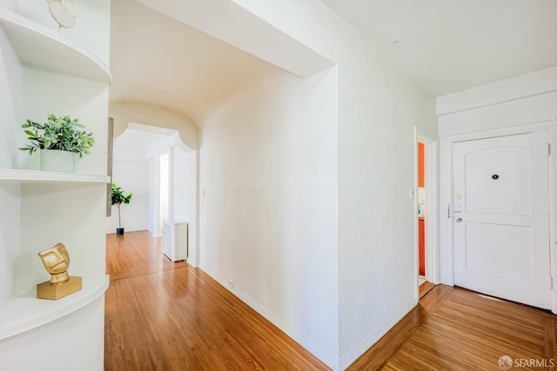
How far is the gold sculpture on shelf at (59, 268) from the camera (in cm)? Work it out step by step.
Opposite edges: (59, 242), (59, 299)
True size ≈ 21.0 cm
Apparent size = 299 − 242 = 57 px
Focal length ≈ 230 px
Distance from the camera = focal length × true size ÷ apparent size = 230 × 21.0 ÷ 57 = 84.7 cm
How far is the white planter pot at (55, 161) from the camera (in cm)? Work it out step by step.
Opposite edges: (40, 159), (75, 161)
True size ≈ 13.1 cm
Apparent size = √((75 − 40)² + (161 − 159)²) = 35 px
Distance from the camera = focal length × true size ÷ apparent size = 230 × 13.1 ÷ 35 = 86.1 cm
